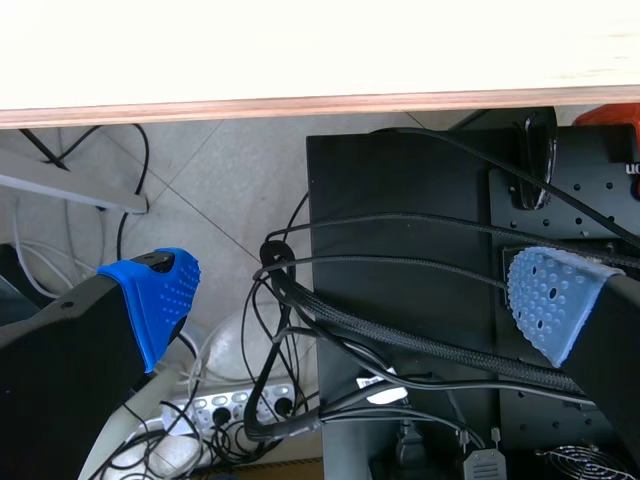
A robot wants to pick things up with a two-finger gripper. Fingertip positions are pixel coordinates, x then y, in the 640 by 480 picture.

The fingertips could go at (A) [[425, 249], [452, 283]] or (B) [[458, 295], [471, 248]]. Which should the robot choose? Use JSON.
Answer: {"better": "B", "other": "finger_hits_object"}

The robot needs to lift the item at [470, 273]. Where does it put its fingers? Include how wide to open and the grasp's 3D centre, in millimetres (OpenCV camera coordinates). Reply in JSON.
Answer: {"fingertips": [[436, 287], [441, 245]], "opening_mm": 29, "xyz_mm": [78, 12, 264]}

